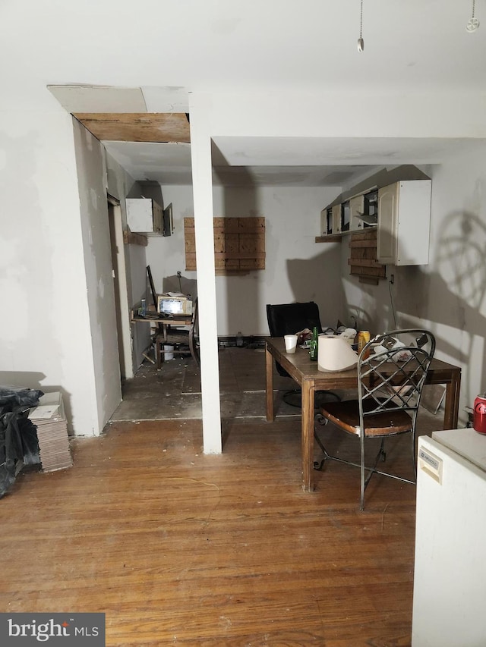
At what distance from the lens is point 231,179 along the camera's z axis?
17.9 ft

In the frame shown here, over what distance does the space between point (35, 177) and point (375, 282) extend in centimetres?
375

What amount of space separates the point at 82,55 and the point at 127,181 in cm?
289

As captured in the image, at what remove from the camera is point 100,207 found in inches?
133

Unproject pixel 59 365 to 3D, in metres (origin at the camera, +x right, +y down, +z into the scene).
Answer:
(-1.44, 0.33, 3.04)

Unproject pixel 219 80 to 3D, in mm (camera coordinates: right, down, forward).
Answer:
(-141, -1476, 2357)

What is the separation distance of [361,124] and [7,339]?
3.00 meters

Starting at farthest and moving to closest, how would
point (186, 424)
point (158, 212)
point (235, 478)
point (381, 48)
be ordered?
point (158, 212), point (186, 424), point (235, 478), point (381, 48)

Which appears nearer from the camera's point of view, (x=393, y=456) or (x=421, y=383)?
(x=421, y=383)

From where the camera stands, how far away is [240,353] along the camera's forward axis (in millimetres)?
5723

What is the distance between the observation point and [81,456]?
281 centimetres

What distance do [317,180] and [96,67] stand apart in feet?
12.8

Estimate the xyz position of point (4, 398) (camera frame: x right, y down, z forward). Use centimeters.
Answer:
(-157, 49, 255)

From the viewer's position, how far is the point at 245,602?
62.6 inches

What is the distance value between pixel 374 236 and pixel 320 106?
7.04 feet

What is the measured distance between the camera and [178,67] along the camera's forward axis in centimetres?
219

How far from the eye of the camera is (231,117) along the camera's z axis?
2.53m

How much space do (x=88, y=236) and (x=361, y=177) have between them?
145 inches

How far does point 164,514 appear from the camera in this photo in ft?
7.07

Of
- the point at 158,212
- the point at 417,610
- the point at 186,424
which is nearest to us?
the point at 417,610

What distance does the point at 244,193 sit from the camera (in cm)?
600

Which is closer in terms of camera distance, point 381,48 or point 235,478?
point 381,48

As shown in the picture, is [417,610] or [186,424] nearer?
[417,610]
